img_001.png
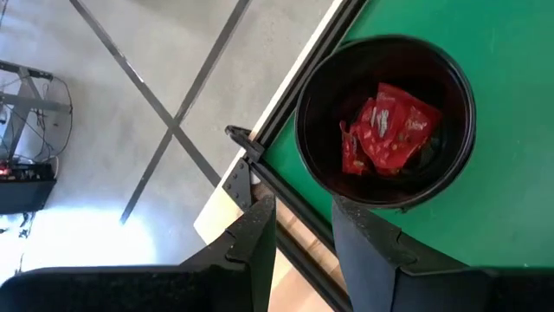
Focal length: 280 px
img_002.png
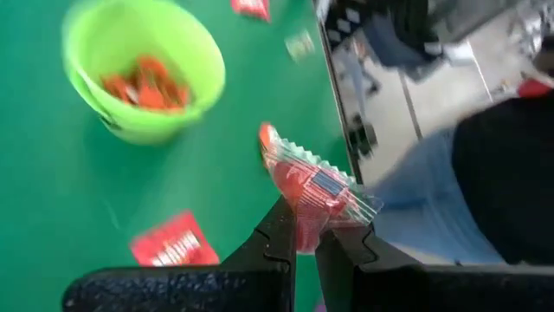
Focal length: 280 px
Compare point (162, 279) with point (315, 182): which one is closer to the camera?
point (162, 279)
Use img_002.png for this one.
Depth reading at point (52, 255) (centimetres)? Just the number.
28.0
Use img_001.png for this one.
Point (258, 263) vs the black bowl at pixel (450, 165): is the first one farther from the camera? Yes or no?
no
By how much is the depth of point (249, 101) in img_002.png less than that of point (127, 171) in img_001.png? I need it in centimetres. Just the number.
158.1
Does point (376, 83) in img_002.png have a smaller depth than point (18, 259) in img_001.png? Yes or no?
yes
